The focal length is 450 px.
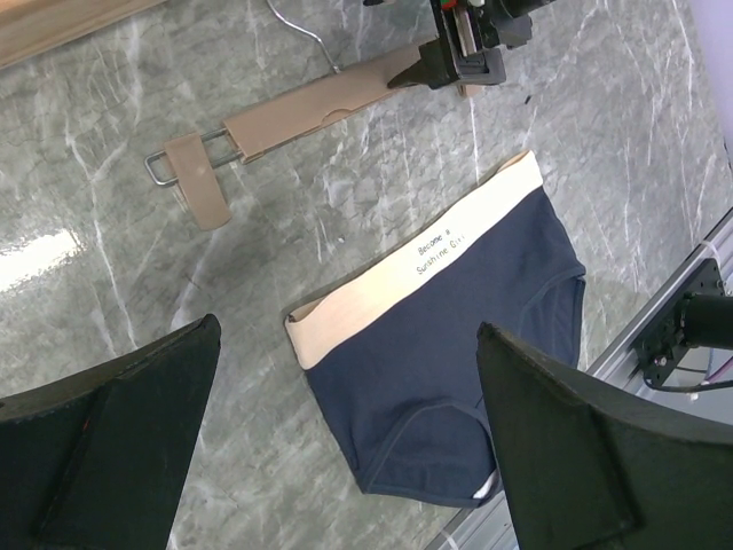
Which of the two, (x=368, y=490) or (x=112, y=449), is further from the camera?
(x=368, y=490)

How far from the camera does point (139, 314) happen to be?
25.9 cm

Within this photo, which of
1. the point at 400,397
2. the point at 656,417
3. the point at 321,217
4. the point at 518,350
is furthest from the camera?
the point at 400,397

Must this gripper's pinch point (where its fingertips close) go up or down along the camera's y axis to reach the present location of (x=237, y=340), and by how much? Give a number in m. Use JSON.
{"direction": "down", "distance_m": 0.023}

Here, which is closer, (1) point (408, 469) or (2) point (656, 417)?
(2) point (656, 417)

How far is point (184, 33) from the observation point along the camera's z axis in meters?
0.269

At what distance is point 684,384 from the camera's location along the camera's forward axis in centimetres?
55.7

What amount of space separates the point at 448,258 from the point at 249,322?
16.5cm

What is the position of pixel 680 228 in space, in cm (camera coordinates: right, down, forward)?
(39.8, -6.2, 55.9)

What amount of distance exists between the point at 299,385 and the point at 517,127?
0.300m

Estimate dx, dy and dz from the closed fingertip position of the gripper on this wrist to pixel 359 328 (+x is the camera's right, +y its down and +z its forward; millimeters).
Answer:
(2, 18, 171)

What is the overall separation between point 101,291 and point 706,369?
2.272 ft

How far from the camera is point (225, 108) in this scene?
0.923ft

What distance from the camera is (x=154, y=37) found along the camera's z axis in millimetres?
260

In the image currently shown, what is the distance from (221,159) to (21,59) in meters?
0.108

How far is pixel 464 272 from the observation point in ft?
1.223

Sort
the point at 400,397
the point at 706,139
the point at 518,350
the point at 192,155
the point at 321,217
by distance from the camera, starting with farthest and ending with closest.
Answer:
1. the point at 706,139
2. the point at 400,397
3. the point at 321,217
4. the point at 192,155
5. the point at 518,350

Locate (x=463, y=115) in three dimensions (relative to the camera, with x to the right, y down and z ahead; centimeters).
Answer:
(8.3, -13.8, 37.8)

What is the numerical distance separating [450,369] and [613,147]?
0.318 m

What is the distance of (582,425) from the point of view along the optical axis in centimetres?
7.6

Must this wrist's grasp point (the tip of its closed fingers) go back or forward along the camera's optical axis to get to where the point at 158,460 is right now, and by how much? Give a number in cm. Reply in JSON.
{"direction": "back", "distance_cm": 4.2}

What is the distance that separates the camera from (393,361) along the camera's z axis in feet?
1.120

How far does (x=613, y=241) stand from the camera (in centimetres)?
48.7

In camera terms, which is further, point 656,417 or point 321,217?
point 321,217

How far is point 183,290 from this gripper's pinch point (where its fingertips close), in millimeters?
160

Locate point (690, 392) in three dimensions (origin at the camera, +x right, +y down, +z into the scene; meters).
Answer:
(0.407, 0.143, 0.555)

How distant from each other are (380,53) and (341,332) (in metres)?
0.212
